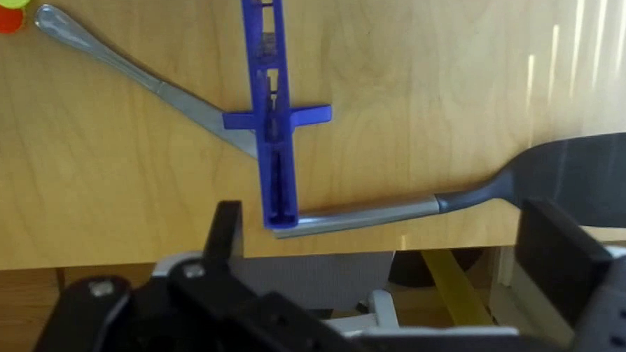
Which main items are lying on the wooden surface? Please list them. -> Table knife, spatula, blue plastic object
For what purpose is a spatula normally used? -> Flipping or lifting food
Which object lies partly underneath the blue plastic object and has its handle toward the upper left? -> The table knife
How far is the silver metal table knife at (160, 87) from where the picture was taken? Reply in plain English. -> The depth is 459 mm.
